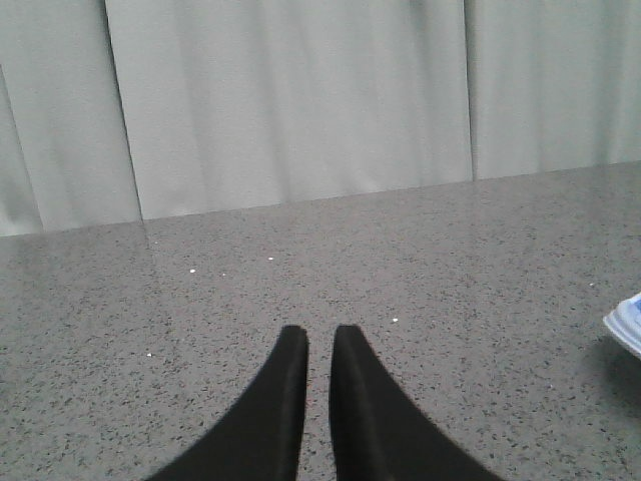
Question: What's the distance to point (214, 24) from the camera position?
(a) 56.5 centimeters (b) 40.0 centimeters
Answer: a

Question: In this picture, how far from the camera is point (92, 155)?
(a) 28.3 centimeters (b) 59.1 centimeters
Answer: b

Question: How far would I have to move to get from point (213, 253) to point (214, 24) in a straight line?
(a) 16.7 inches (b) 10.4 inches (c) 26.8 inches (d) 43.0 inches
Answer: b

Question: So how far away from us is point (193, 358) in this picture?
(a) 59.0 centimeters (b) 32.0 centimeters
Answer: b

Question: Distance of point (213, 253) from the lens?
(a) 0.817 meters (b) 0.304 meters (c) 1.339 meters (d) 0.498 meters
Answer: d

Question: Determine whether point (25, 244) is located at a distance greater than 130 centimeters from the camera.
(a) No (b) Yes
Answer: a

